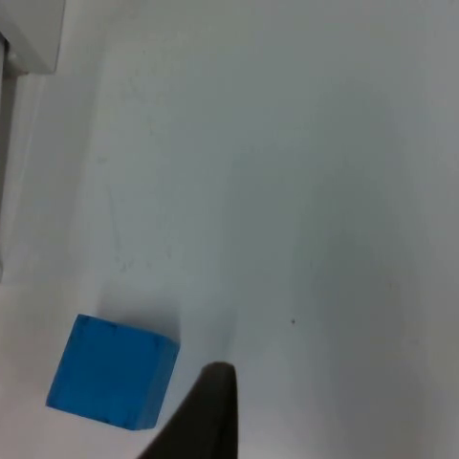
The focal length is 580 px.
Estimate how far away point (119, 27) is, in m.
0.420
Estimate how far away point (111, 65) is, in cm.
41.0
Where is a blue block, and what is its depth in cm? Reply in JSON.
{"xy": [115, 370], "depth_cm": 29.8}
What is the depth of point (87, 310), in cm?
35.9
